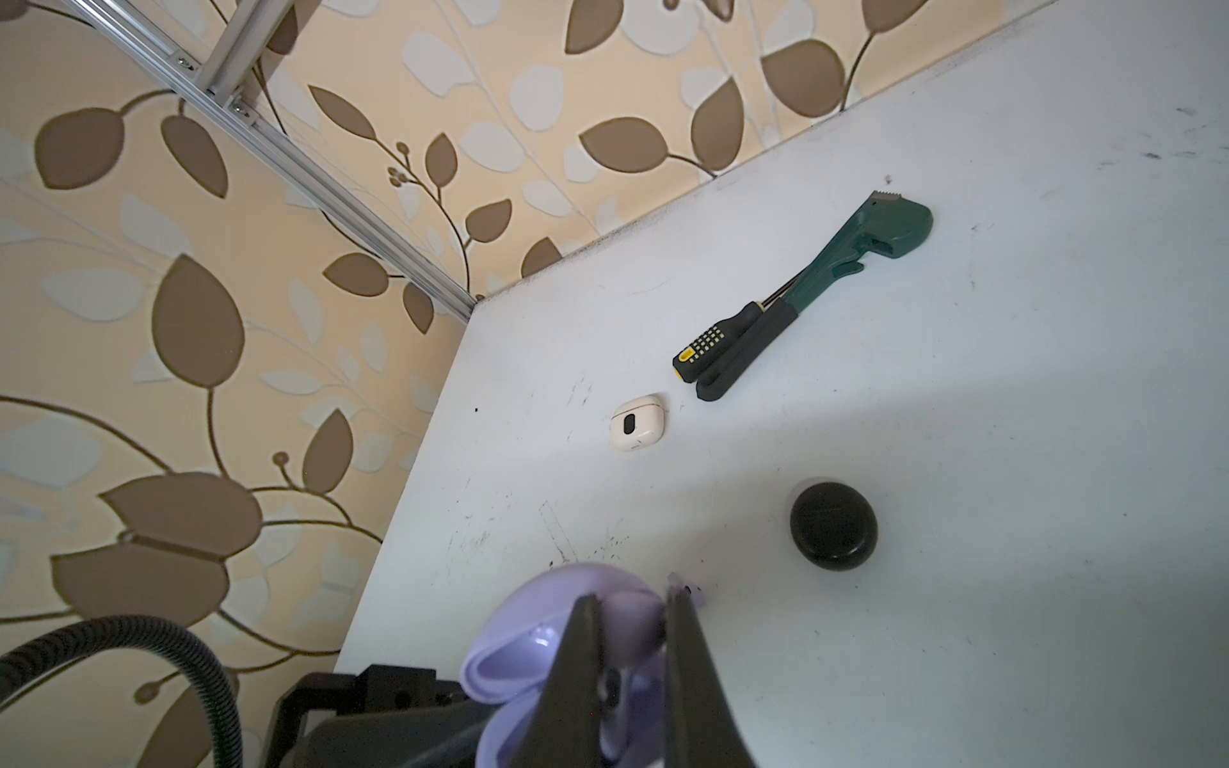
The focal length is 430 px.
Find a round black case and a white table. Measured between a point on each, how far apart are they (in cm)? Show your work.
Round black case: pixel (833, 525), depth ~ 26.0 cm
White table: pixel (997, 466), depth ~ 24.5 cm
Gap across the image ~ 9.4 cm
Depth gap = 26.0 - 24.5 = 1.5 cm
Straight-line distance = sqrt(gap across the image**2 + depth gap**2) = sqrt(9.4**2 + 1.5**2) = 9.5 cm
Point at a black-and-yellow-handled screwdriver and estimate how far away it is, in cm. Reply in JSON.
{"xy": [714, 340], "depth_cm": 37.9}
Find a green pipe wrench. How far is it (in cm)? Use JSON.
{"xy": [865, 245], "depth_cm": 35.9}
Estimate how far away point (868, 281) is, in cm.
35.2
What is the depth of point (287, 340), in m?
0.588
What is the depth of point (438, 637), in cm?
42.3
